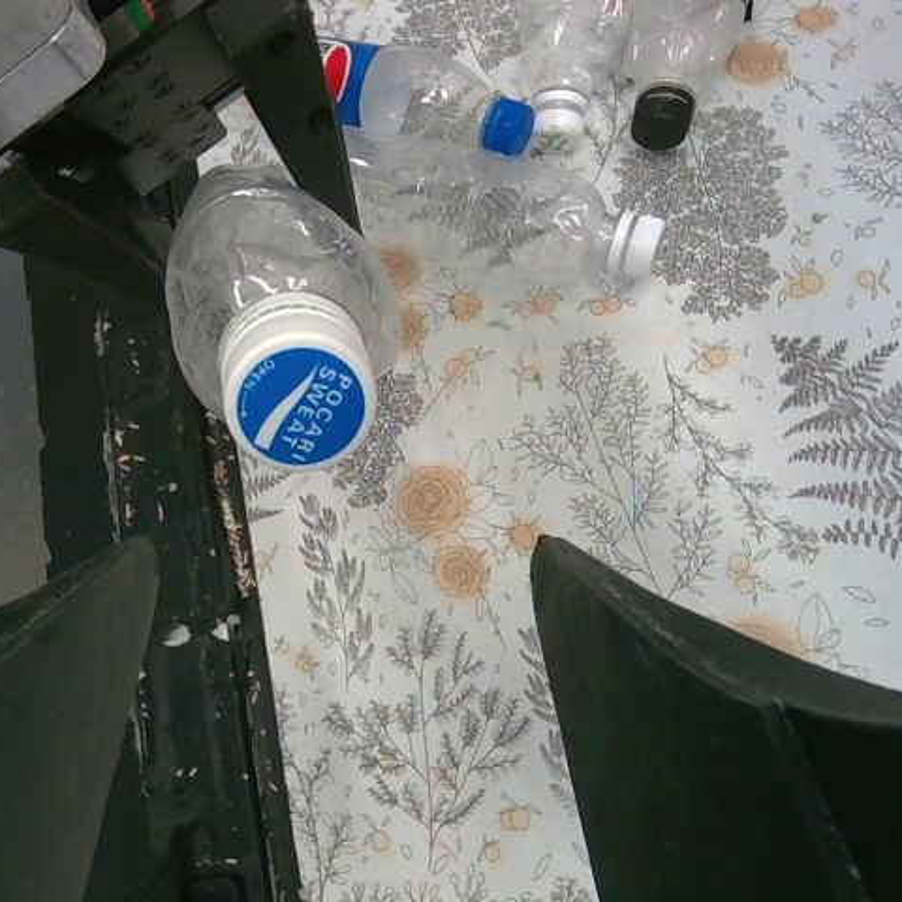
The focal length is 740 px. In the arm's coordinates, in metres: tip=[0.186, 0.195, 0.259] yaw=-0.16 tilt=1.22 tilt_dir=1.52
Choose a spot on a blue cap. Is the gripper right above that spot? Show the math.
Blue cap: pixel (506, 132)
Going straight down, the gripper lands at: (493, 650)
Error right in the picture ≈ 0.030 m
Error up in the picture ≈ 0.273 m
Picture right, in the arm's axes = (cos(yaw), sin(yaw)) = (cos(-0.16), sin(-0.16)) = (0.987, -0.159)
Picture up, in the arm's axes = (-sin(yaw), cos(yaw)) = (0.159, 0.987)
Move = error right * picture right + error up * picture up = 0.030 * (0.987, -0.159) + 0.273 * (0.159, 0.987) = (0.073, 0.265) m
Goal = tip + move = (0.186, 0.195) + (0.073, 0.265) = (0.259, 0.460) m
Length of the move = sqrt(0.073^2 + 0.265^2) = 0.275 m
Lined up (within 0.02 m)? 0.275 >= 0.02, so no
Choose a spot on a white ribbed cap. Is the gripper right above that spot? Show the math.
White ribbed cap: pixel (297, 376)
Going straight down, the gripper lands at: (493, 650)
Error right in the picture ≈ -0.001 m
Error up in the picture ≈ 0.028 m
Picture right, in the arm's axes = (cos(yaw), sin(yaw)) = (cos(-0.16), sin(-0.16)) = (0.987, -0.159)
Picture up, in the arm's axes = (-sin(yaw), cos(yaw)) = (0.159, 0.987)
Move = error right * picture right + error up * picture up = -0.001 * (0.987, -0.159) + 0.028 * (0.159, 0.987) = (0.003, 0.028) m
Goal = tip + move = (0.186, 0.195) + (0.003, 0.028) = (0.189, 0.223) m
Length of the move = sqrt(0.003^2 + 0.028^2) = 0.028 m
Lined up (within 0.02 m)? 0.028 >= 0.02, so no
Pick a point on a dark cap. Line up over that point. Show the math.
Dark cap: pixel (664, 108)
Going straight down, the gripper lands at: (493, 650)
Error right in the picture ≈ 0.112 m
Error up in the picture ≈ 0.271 m
Picture right, in the arm's axes = (cos(yaw), sin(yaw)) = (cos(-0.16), sin(-0.16)) = (0.987, -0.159)
Picture up, in the arm's axes = (-sin(yaw), cos(yaw)) = (0.159, 0.987)
Move = error right * picture right + error up * picture up = 0.112 * (0.987, -0.159) + 0.271 * (0.159, 0.987) = (0.154, 0.250) m
Goal = tip + move = (0.186, 0.195) + (0.154, 0.250) = (0.340, 0.445) m
Length of the move = sqrt(0.154^2 + 0.250^2) = 0.294 m
Already lined up (within 0.02 m)? 0.294 >= 0.02, so no
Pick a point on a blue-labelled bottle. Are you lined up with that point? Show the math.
Blue-labelled bottle: pixel (397, 89)
Going straight down, the gripper lands at: (493, 650)
Error right in the picture ≈ -0.030 m
Error up in the picture ≈ 0.315 m
Picture right, in the arm's axes = (cos(yaw), sin(yaw)) = (cos(-0.16), sin(-0.16)) = (0.987, -0.159)
Picture up, in the arm's axes = (-sin(yaw), cos(yaw)) = (0.159, 0.987)
Move = error right * picture right + error up * picture up = -0.030 * (0.987, -0.159) + 0.315 * (0.159, 0.987) = (0.020, 0.316) m
Goal = tip + move = (0.186, 0.195) + (0.020, 0.316) = (0.206, 0.511) m
Length of the move = sqrt(0.020^2 + 0.316^2) = 0.317 m
Lined up (within 0.02 m)? 0.317 >= 0.02, so no
